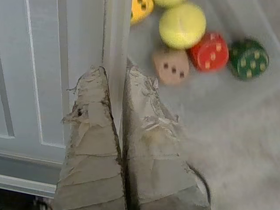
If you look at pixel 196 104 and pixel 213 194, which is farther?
pixel 213 194

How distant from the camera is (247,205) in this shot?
2.179 ft

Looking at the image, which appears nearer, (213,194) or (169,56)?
(169,56)

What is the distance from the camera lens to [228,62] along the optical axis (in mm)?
472

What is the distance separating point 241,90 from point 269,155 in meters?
0.165

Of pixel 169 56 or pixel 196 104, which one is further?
pixel 196 104

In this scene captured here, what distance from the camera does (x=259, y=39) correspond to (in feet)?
1.467

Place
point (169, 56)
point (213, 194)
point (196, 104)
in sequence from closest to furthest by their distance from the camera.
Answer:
point (169, 56) → point (196, 104) → point (213, 194)

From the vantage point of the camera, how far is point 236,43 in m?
0.471

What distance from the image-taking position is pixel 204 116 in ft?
1.786

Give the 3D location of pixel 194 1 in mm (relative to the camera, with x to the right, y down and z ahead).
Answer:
(80, -158, 444)

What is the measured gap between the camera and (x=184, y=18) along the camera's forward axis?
0.396 metres

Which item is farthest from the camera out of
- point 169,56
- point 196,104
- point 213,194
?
point 213,194

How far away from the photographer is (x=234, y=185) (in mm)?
632

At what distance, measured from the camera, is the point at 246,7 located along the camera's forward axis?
1.431 ft

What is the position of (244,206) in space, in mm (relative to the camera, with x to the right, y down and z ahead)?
(219, 218, 664)

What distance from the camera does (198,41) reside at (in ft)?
1.411

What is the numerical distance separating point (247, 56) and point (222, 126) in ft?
0.525

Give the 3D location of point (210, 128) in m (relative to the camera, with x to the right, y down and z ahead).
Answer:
(0.126, 0.042, 0.558)

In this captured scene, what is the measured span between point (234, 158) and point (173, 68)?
0.261 metres

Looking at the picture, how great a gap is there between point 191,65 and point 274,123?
0.690 feet

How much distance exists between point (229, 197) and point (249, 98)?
231 millimetres

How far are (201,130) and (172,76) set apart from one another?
163mm
